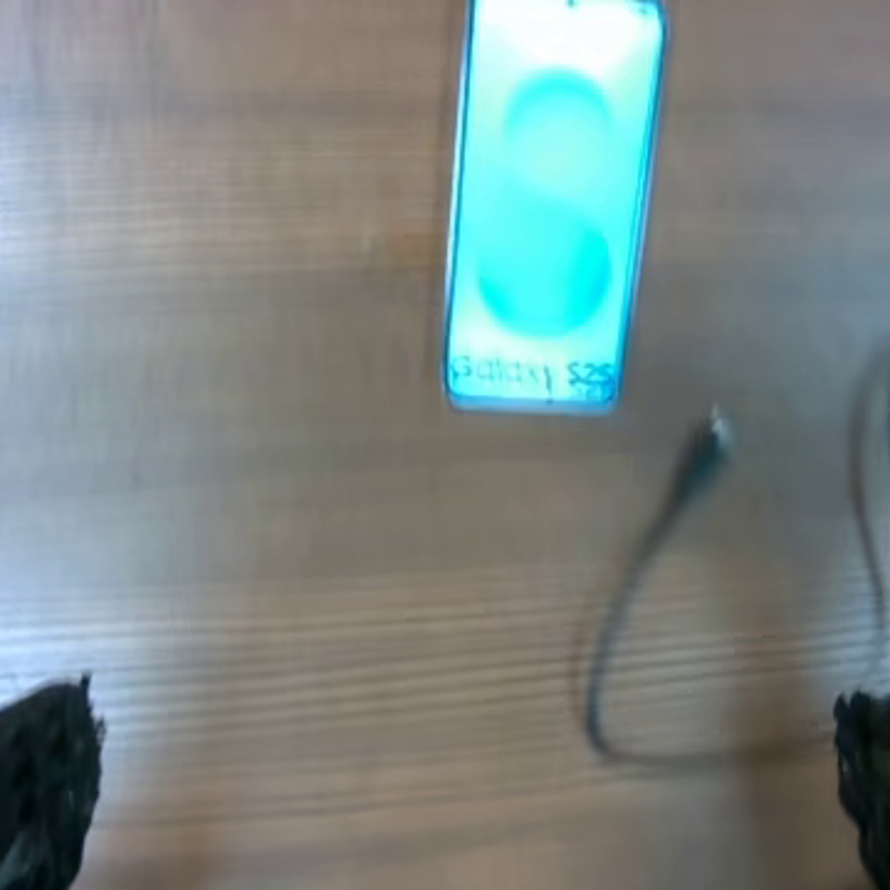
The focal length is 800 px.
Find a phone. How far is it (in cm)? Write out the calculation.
Position in the image: (559, 102)
Endpoints: (452, 194), (647, 212)
Span in the image = √((647 - 452)² + (212 - 194)²) = 196 px
Real span ≈ 7.5 cm
Depth = focal length · real span / span in the image = 800 · 7.5 / 196 = 30.6 cm
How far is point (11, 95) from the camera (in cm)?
26.5
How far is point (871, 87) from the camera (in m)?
0.313
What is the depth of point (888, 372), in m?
0.349
